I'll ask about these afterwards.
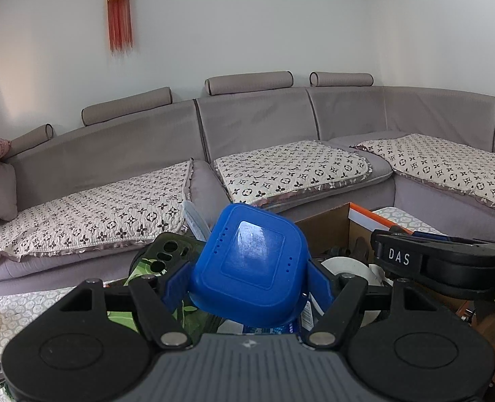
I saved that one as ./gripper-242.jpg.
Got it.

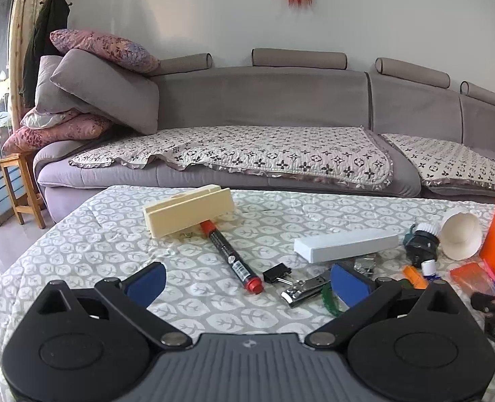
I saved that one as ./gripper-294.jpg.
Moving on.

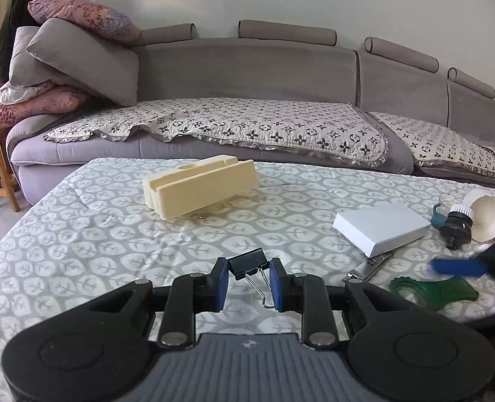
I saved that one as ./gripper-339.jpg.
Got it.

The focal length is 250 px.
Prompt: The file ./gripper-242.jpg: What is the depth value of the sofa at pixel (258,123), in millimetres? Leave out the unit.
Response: 1364

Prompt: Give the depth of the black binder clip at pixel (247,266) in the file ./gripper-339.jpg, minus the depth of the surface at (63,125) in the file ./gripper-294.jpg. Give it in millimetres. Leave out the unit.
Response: -736

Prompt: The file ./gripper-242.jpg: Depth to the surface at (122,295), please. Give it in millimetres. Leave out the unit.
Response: 81

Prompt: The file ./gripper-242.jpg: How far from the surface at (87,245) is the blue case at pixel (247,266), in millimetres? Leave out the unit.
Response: 675

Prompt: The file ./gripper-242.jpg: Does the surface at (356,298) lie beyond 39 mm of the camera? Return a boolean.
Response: True

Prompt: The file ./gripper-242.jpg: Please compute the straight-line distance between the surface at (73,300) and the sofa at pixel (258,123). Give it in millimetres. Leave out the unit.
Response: 1382

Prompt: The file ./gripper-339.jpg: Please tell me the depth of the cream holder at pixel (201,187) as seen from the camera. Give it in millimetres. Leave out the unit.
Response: 214

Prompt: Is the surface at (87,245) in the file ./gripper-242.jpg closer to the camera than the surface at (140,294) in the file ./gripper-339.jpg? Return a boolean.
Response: False

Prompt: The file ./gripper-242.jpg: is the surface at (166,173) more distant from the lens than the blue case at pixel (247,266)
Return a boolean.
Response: True

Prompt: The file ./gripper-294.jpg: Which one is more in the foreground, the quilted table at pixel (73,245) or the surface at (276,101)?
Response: quilted table at pixel (73,245)

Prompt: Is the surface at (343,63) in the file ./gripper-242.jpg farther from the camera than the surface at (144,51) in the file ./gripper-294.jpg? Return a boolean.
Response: True

